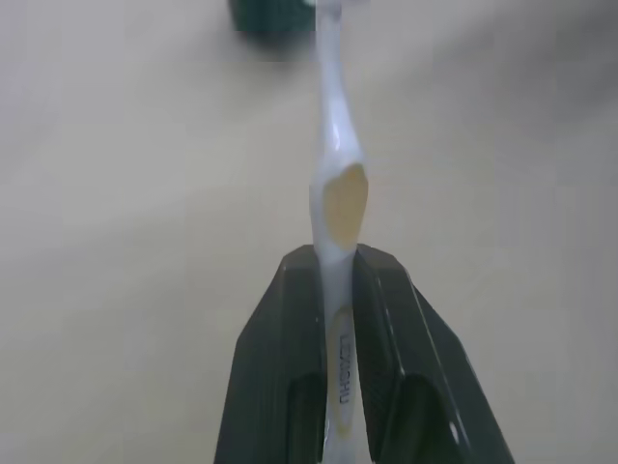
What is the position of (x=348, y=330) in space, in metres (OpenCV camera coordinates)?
(0.009, 0.022, 0.088)

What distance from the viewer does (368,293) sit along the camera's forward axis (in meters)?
0.073

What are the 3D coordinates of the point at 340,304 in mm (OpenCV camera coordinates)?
(7, 16, 86)

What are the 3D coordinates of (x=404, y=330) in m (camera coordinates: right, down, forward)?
(0.016, 0.016, 0.063)

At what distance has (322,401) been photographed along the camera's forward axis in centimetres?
6.0

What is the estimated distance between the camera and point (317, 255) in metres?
0.078

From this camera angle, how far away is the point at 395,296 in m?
0.069

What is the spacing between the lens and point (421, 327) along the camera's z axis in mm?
64

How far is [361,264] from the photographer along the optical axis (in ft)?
0.258

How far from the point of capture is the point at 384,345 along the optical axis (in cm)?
6.2

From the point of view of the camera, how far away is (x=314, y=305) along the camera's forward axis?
0.067 meters

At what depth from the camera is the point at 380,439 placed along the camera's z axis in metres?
0.066
